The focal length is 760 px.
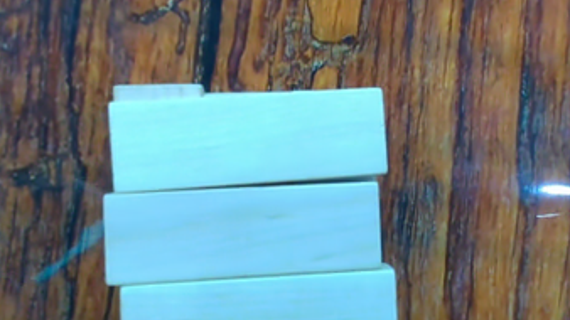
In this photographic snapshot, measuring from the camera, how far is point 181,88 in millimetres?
228

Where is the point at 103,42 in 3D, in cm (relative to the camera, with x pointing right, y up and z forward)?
(-6.9, 4.5, 29.6)

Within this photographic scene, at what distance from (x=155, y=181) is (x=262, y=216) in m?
0.03

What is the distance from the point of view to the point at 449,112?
303 millimetres

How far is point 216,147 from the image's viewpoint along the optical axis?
8.34 inches

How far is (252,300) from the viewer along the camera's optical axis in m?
0.21

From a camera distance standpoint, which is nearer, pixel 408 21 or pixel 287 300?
pixel 287 300

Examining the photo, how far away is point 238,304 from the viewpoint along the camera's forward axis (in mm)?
212

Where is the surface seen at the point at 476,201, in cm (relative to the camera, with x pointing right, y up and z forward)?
(7.7, -1.7, 30.3)

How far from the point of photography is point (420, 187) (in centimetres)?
30.2

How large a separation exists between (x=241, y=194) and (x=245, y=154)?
0.01m

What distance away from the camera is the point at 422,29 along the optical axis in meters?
0.30

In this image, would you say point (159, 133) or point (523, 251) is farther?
point (523, 251)

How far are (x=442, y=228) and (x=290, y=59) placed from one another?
9.1 cm

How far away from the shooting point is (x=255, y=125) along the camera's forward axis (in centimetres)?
21.2

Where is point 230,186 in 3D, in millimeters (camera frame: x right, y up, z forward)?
(-15, -7, 213)

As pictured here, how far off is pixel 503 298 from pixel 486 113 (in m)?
0.07

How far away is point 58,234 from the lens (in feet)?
0.97

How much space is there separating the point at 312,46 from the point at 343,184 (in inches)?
3.98

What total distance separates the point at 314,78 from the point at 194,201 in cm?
10.6

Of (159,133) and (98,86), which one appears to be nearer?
(159,133)
